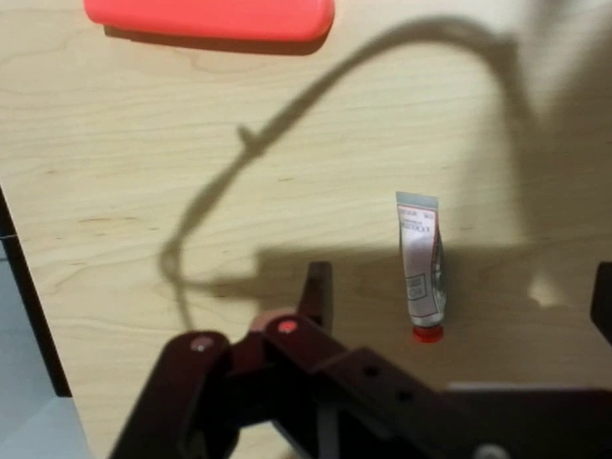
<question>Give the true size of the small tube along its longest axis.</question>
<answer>8 centimeters</answer>
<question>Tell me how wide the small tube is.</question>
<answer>2 centimeters</answer>
